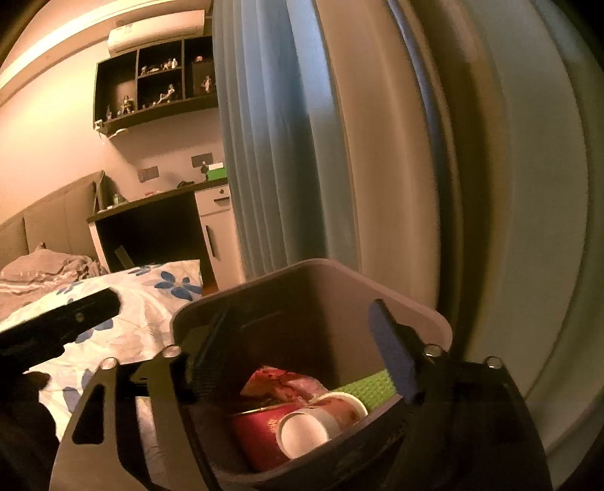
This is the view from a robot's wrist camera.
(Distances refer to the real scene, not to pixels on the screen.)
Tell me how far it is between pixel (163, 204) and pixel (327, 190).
125.5 cm
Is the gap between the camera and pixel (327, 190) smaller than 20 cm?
no
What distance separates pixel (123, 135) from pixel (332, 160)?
182.5 cm
